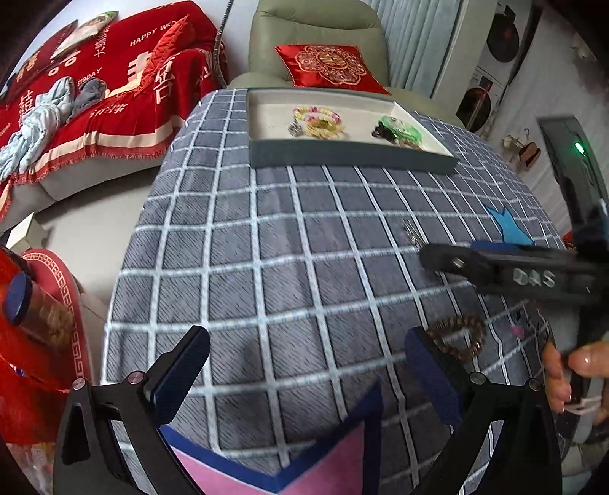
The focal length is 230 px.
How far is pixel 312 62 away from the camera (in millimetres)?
707

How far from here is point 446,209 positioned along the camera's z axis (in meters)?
0.240

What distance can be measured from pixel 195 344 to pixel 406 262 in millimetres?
169

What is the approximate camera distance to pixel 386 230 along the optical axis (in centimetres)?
20.4

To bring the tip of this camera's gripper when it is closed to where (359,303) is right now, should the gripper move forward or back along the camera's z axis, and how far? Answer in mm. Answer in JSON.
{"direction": "forward", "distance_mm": 31}

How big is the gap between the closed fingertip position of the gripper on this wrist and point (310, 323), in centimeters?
2.0

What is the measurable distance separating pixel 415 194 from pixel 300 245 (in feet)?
0.519

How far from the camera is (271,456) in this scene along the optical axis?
100mm

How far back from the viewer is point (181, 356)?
8.0cm

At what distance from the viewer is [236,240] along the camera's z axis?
0.180m

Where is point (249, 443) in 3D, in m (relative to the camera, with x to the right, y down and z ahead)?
(-0.033, 0.105, 0.103)

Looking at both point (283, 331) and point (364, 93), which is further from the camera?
point (364, 93)

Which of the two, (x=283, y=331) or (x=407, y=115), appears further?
(x=407, y=115)

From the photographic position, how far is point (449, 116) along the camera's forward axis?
739mm

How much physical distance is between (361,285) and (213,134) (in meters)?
0.264

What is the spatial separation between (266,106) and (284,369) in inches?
15.11

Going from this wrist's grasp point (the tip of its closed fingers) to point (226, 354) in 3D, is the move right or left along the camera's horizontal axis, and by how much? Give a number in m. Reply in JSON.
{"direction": "left", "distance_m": 0.050}

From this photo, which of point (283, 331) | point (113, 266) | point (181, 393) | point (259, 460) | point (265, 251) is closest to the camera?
point (181, 393)

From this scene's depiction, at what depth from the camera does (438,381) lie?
0.070 meters

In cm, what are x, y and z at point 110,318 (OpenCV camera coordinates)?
(-14.2, 4.1, 12.1)

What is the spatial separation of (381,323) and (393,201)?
0.443ft

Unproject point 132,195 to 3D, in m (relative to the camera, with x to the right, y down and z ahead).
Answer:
(-0.859, -0.320, 0.890)

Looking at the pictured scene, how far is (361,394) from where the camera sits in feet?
0.415

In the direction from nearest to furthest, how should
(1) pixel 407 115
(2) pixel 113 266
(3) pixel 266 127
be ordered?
(3) pixel 266 127 < (1) pixel 407 115 < (2) pixel 113 266

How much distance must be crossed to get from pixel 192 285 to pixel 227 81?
157.2cm

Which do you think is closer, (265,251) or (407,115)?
(265,251)

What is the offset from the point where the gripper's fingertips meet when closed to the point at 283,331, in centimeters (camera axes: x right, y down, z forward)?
(-1.5, 1.0, 1.5)
